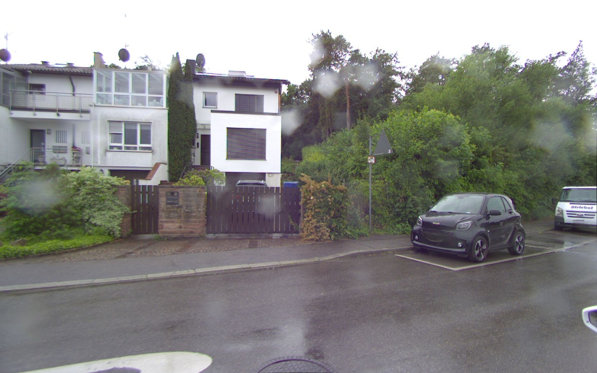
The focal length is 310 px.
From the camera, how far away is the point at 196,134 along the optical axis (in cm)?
2030

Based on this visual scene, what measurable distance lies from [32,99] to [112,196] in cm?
1449

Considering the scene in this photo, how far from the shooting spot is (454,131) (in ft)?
41.5

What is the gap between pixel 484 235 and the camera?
278 inches

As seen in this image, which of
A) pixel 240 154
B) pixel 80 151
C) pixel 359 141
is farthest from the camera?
pixel 80 151

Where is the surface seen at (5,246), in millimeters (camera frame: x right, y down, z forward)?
(-5569, 1043, 5767)

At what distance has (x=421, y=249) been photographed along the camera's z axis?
7.46 meters

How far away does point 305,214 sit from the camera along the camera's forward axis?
341 inches

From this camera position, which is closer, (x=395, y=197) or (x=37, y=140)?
(x=395, y=197)

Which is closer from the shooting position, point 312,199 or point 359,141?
point 312,199

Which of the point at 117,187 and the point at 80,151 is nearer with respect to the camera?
the point at 117,187

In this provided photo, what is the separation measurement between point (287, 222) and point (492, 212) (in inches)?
217

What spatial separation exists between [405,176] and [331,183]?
3.71m

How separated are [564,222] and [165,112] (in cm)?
2007

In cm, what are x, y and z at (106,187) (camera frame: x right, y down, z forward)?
(-537, -2, 845)

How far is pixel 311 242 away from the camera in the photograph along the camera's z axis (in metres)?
8.30

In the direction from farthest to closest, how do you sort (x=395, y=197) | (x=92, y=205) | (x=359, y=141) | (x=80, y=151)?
1. (x=80, y=151)
2. (x=359, y=141)
3. (x=395, y=197)
4. (x=92, y=205)

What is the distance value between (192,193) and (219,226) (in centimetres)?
124

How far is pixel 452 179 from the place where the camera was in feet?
38.4

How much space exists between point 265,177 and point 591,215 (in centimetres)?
1513

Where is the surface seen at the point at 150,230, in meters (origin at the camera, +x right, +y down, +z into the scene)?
(-4.43, 1.20, 9.03)

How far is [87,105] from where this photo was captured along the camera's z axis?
1651cm

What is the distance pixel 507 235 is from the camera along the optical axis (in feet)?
25.0
